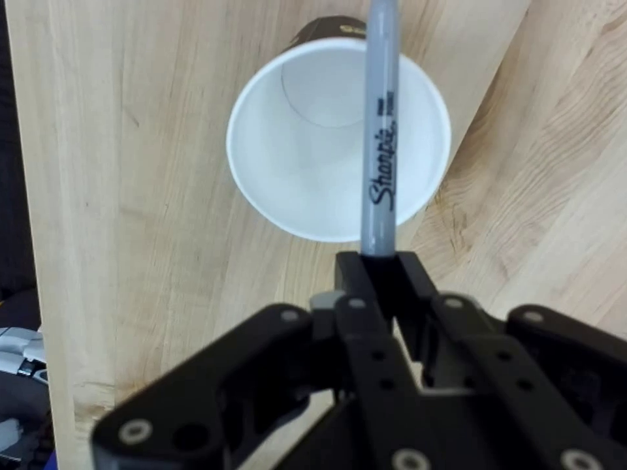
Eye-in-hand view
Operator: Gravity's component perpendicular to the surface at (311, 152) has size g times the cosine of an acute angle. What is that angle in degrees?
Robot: 90 deg
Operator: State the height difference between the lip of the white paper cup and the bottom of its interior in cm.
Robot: 10.7 centimeters
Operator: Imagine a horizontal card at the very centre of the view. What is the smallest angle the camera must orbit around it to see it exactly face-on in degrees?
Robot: 36 deg
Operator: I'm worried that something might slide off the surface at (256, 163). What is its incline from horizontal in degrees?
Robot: 85 deg
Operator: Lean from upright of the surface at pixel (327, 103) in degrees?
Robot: 87 deg
